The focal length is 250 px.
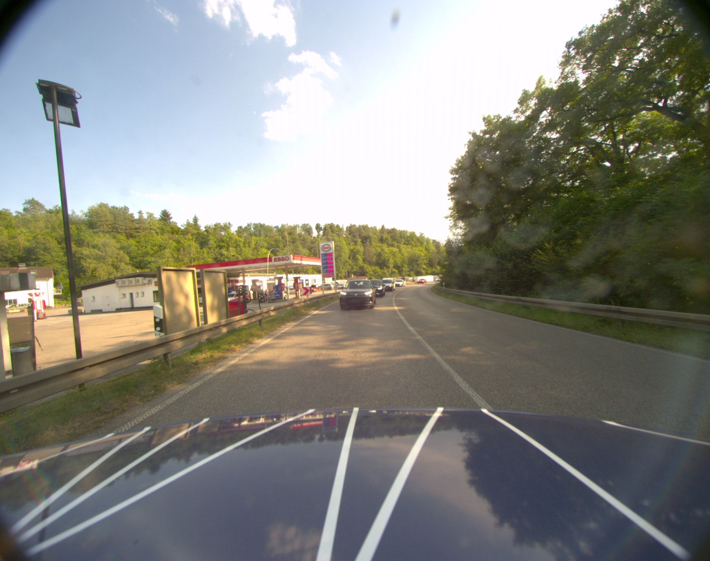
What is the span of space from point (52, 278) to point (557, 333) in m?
86.1

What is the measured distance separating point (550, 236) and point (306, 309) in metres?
14.6

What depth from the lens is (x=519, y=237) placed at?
15.2 m

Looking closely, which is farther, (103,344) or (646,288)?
(103,344)

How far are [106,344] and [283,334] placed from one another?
890 centimetres

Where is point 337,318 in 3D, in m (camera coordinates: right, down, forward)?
(-0.86, 1.58, 11.27)

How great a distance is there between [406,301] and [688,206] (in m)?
13.3

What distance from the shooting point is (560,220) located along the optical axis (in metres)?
16.2

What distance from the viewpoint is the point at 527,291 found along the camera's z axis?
641 inches

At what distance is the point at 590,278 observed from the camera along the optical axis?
31.9ft

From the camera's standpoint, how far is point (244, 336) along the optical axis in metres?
7.73

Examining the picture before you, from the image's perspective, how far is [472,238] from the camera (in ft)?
96.1

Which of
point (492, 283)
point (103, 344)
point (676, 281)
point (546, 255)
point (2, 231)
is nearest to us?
point (676, 281)

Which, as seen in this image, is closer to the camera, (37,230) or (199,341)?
(199,341)

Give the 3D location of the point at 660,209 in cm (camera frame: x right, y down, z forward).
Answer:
(908, -219, 746)

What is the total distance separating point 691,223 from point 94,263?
8987 cm

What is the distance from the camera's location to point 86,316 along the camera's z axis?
28.7 metres

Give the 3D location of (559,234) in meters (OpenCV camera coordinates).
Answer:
(12.21, -2.91, 14.98)

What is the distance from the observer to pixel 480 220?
25164mm

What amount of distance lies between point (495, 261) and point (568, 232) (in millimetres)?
5218

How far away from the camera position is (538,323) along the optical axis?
8747 mm

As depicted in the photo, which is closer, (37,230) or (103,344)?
(103,344)

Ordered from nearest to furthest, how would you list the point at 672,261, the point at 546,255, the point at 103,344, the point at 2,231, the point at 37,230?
1. the point at 672,261
2. the point at 103,344
3. the point at 546,255
4. the point at 2,231
5. the point at 37,230
